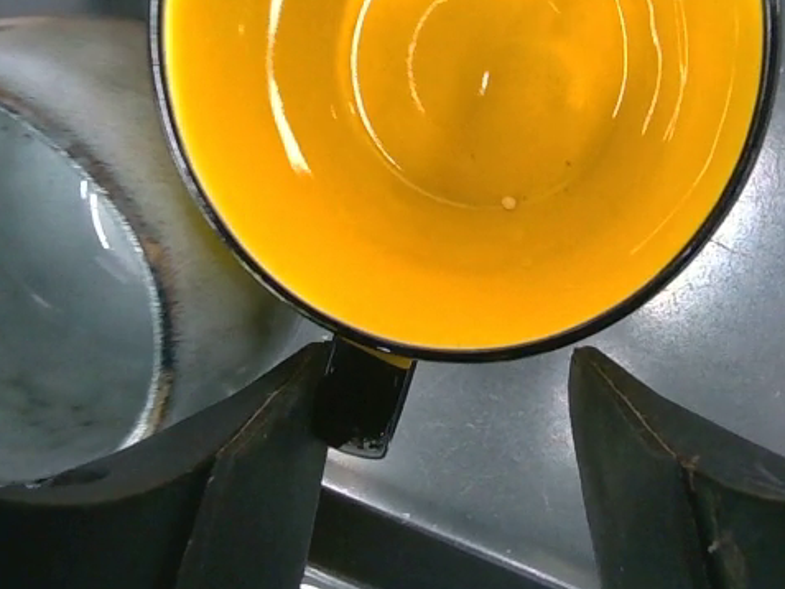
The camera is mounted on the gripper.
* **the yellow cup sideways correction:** 0.004 m right
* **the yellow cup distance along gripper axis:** 0.041 m
